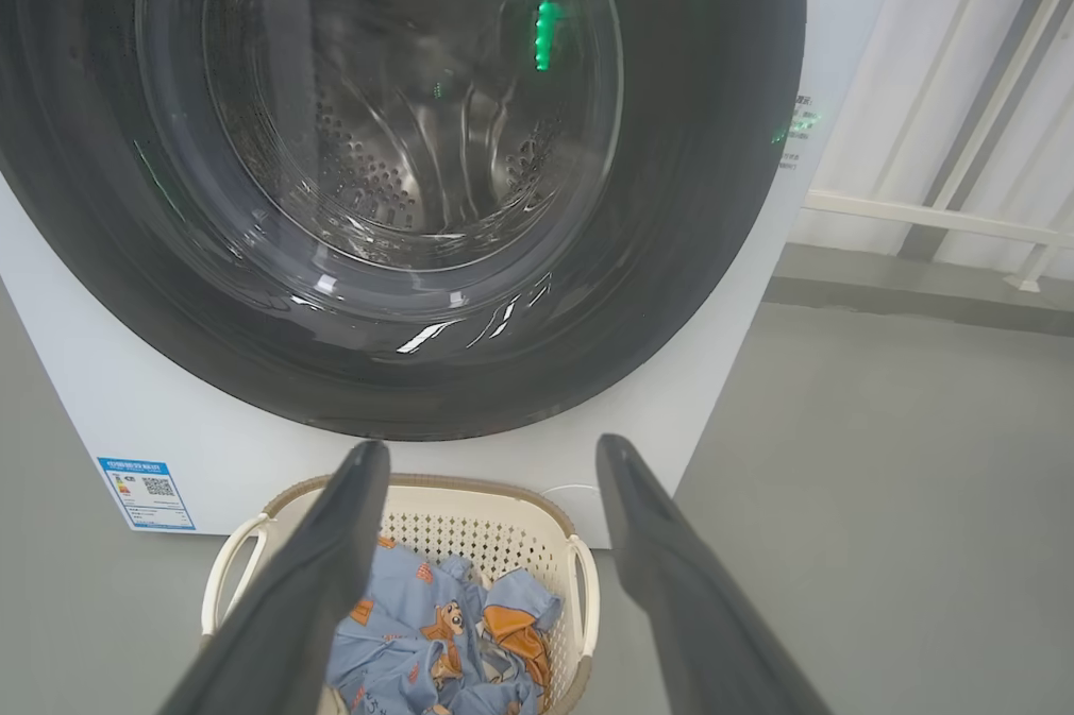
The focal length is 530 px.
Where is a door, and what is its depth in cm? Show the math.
Location: (676, 255)
Opposite edges: (29, 215), (756, 215)
Apparent size = 756 - 29 = 727 px
Real size ≈ 44.9 cm
Depth = focal length × real size / apparent size = 530 × 44.9 / 727 = 32.7 cm
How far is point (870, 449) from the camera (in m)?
0.822
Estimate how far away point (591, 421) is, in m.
0.478
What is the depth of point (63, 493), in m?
0.592
